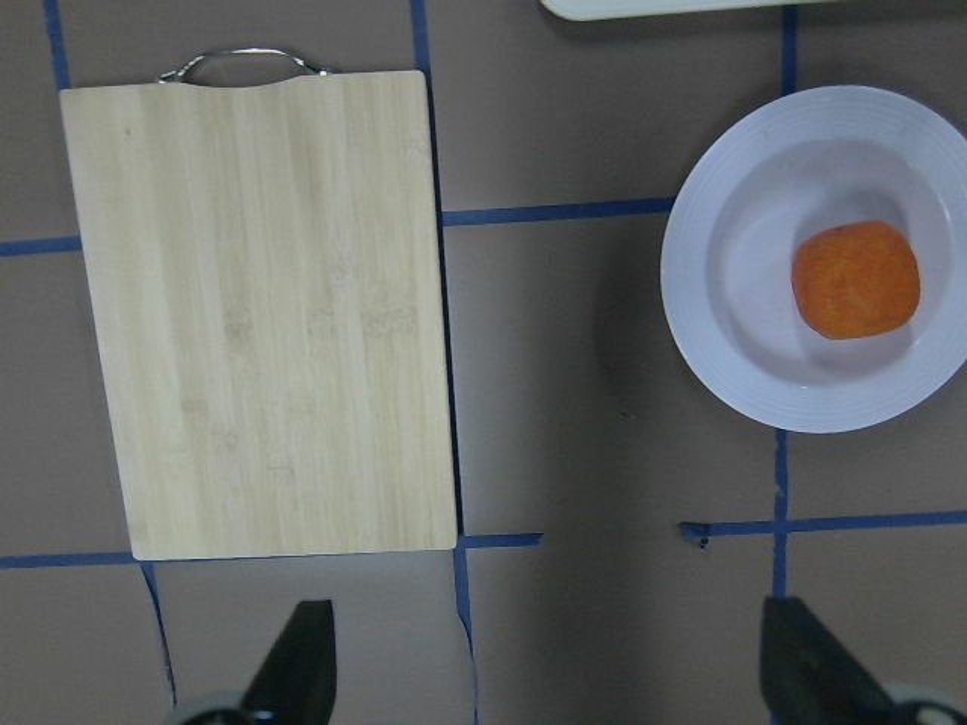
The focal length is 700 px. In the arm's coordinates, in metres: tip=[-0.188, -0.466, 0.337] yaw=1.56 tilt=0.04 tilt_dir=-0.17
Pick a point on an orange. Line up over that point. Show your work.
Orange: at (854, 271)
Spot straight below the gripper: (511, 373)
Gap right in the image ≈ 0.215 m
Gap up in the image ≈ 0.069 m
Image right, in the arm's axes = (cos(yaw), sin(yaw)) = (cos(1.56), sin(1.56)) = (0.011, 1.000)
Image up, in the arm's axes = (-sin(yaw), cos(yaw)) = (-1.000, 0.011)
Move = gap right × image right + gap up × image up = 0.215 × (0.011, 1.000) + 0.069 × (-1.000, 0.011) = (-0.067, 0.216) m
Target = tip + move = (-0.188, -0.466) + (-0.067, 0.216) = (-0.255, -0.250) m
Length of the move = √((-0.067)² + 0.216²) = 0.226 m
Lined up before the move (within 0.02 m)? 0.226 ≥ 0.02, so no
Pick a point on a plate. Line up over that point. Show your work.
Plate: at (821, 159)
Spot straight below the gripper: (511, 373)
Gap right in the image ≈ 0.200 m
Gap up in the image ≈ 0.141 m
Image right, in the arm's axes = (cos(yaw), sin(yaw)) = (cos(1.56), sin(1.56)) = (0.011, 1.000)
Image up, in the arm's axes = (-sin(yaw), cos(yaw)) = (-1.000, 0.011)
Move = gap right × image right + gap up × image up = 0.200 × (0.011, 1.000) + 0.141 × (-1.000, 0.011) = (-0.139, 0.202) m
Target = tip + move = (-0.188, -0.466) + (-0.139, 0.202) = (-0.327, -0.264) m
Length of the move = √((-0.139)² + 0.202²) = 0.245 m
Lined up before the move (within 0.02 m)? 0.245 ≥ 0.02, so no
